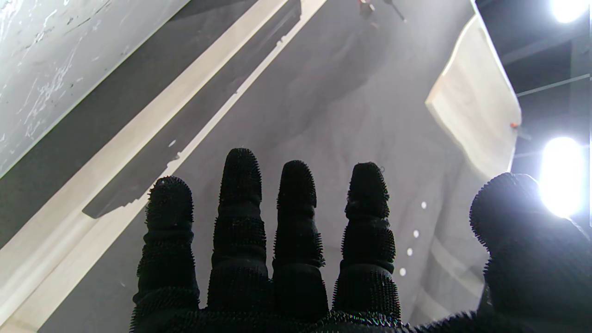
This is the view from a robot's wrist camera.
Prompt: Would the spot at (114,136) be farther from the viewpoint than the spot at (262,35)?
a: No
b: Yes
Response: a

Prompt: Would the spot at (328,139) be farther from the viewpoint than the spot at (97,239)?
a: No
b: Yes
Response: b

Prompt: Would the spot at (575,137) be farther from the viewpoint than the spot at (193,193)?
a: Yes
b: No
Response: a

